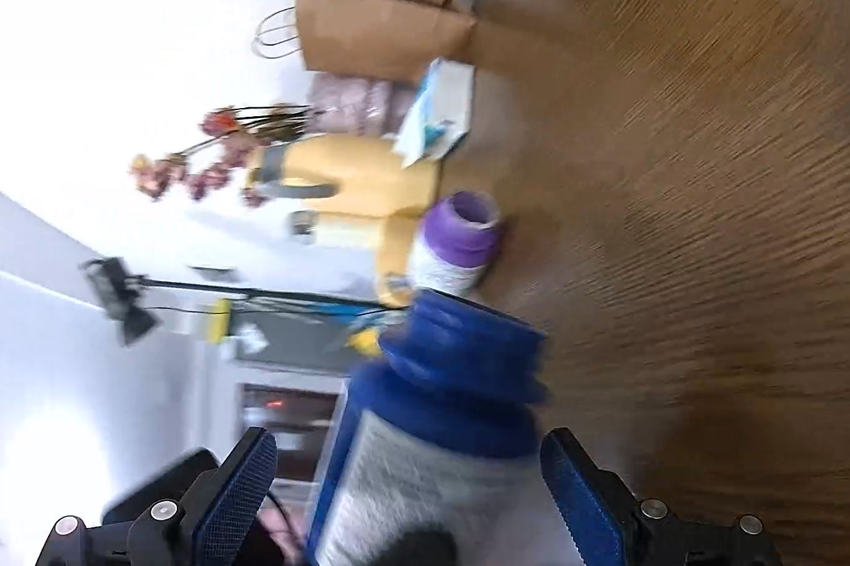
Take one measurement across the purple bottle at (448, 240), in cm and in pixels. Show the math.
Physical size: about 6.4 cm
Opposite edges: (416, 235), (497, 248)
Size in the image = sqrt((497 - 416)^2 + (248 - 235)^2) = 82 px
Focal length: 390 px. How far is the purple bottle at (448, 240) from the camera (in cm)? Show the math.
Depth = focal length * physical size / size in the image = 390 * 6.4 / 82 = 30.4 cm
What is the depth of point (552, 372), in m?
0.195
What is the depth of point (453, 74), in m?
0.402
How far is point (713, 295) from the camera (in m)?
0.094
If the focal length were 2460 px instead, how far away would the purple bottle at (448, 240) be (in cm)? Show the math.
Depth = focal length * physical size / size in the image = 2460 * 6.4 / 82 = 192.0 cm
